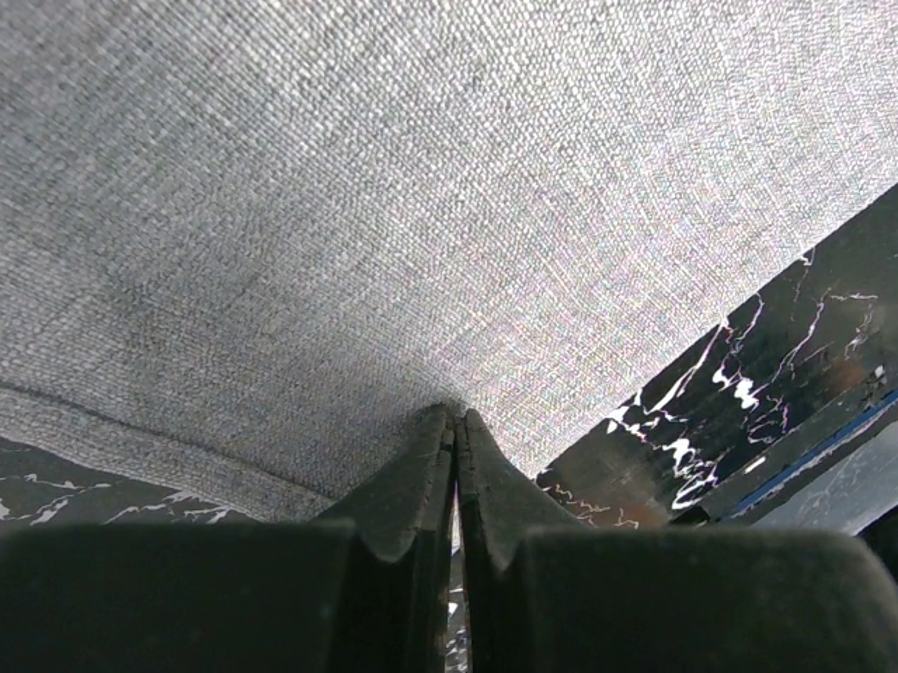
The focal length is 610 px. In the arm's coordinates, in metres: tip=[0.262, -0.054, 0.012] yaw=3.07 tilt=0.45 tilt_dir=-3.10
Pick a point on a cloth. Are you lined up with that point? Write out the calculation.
Cloth: at (268, 220)
Where the gripper would land: (450, 412)
Offset right in the image ~ -0.030 m
Offset up in the image ~ 0.067 m
Image right, in the arm's axes = (cos(yaw), sin(yaw)) = (cos(3.07), sin(3.07)) = (-0.997, 0.072)
Image up, in the arm's axes = (-sin(yaw), cos(yaw)) = (-0.072, -0.997)
Move = offset right * image right + offset up * image up = -0.030 * (-0.997, 0.072) + 0.067 * (-0.072, -0.997) = (0.025, -0.069) m
New position = tip + move = (0.262, -0.054) + (0.025, -0.069) = (0.287, -0.123) m
Length of the move = sqrt(0.025**2 + (-0.069)**2) = 0.073 m
Lined up (within 0.02 m)? 0.073 >= 0.02, so no
